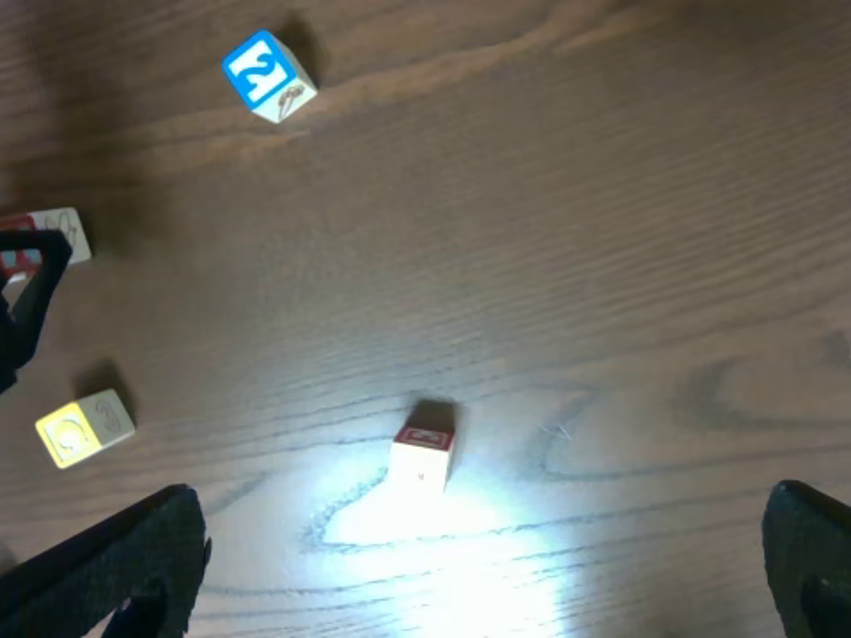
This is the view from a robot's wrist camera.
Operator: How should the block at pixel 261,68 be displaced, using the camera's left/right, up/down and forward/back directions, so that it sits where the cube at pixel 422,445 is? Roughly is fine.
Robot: 8 centimeters right, 19 centimeters down, 2 centimeters forward
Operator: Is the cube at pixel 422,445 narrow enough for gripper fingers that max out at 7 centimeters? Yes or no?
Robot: yes
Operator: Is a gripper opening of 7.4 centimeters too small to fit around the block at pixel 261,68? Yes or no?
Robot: no
